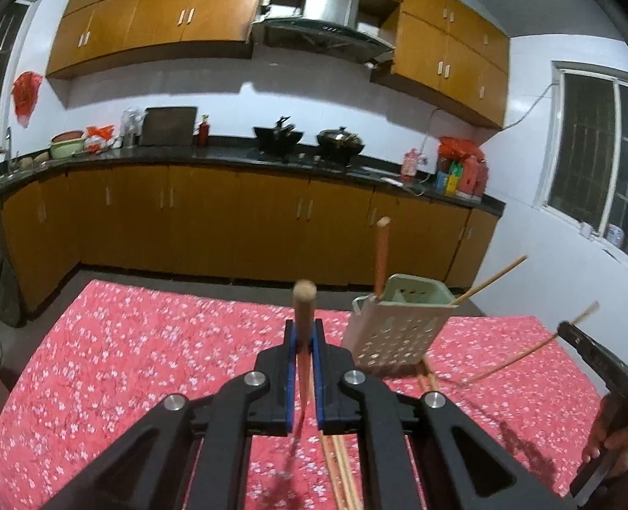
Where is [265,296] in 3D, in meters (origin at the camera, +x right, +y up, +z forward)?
(-0.287, -0.246, 1.512)

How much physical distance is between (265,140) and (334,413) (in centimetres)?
155.8

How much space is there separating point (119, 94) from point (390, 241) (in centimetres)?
226.9

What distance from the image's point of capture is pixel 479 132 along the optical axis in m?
1.82

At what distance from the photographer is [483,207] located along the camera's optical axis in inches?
63.53

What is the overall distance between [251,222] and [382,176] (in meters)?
0.89

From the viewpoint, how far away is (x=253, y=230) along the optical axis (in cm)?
139.9

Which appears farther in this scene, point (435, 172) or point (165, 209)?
point (435, 172)

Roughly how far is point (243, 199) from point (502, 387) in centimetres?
132.2

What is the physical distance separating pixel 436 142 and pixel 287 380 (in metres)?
2.34

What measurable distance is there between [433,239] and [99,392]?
5.952 feet

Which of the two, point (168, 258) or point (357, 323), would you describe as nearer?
point (357, 323)

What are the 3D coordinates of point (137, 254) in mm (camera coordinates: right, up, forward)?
(-1061, 13, 1316)

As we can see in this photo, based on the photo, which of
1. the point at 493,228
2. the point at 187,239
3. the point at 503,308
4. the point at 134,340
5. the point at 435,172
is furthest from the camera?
the point at 435,172

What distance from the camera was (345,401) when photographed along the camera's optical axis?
0.230 ft

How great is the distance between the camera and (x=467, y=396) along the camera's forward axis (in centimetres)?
32.6

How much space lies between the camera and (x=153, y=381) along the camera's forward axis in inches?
10.14

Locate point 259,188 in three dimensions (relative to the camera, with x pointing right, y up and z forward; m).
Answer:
(-0.277, 0.347, 1.301)

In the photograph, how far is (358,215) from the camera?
1.47 metres

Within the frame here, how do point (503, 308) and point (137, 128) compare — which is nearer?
point (137, 128)

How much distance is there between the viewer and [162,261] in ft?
4.51

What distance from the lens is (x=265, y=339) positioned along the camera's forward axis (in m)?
0.38

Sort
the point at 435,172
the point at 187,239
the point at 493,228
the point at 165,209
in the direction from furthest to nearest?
the point at 435,172 → the point at 493,228 → the point at 187,239 → the point at 165,209
